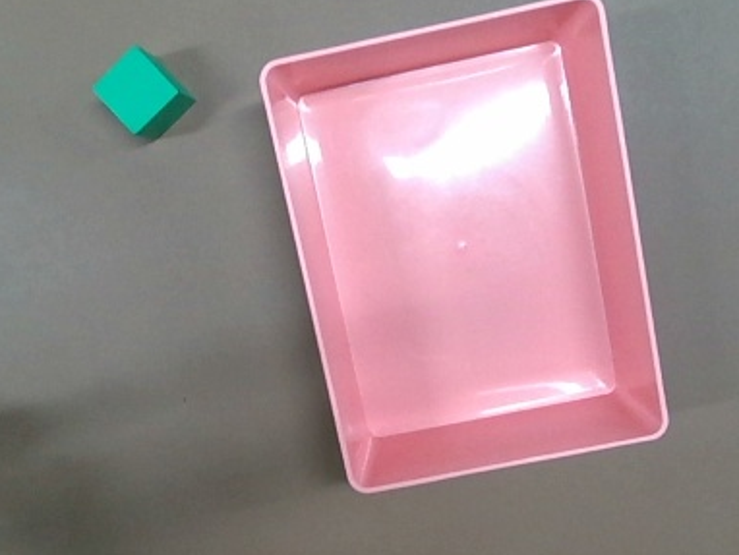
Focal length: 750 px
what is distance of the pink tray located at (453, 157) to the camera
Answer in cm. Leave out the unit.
61.7

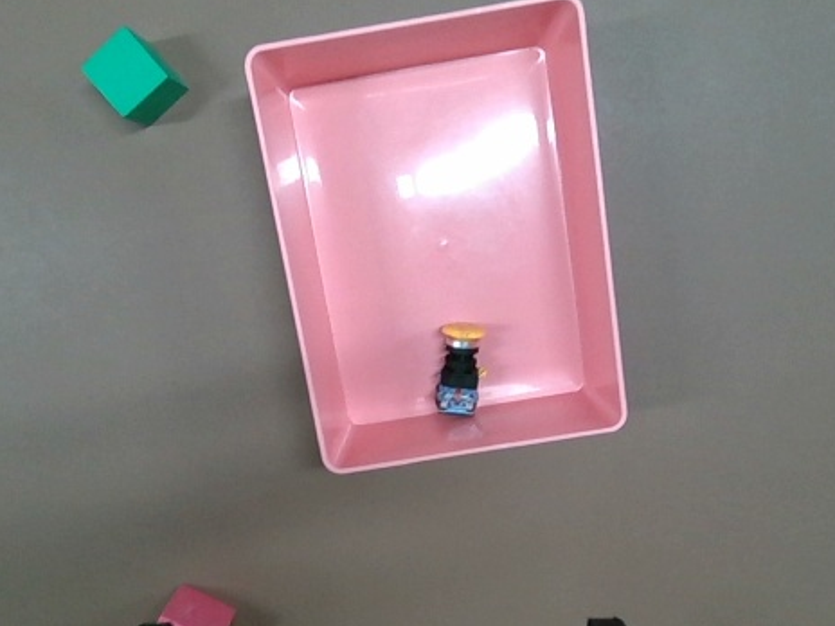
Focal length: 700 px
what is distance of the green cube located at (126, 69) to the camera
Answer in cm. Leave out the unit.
53.1

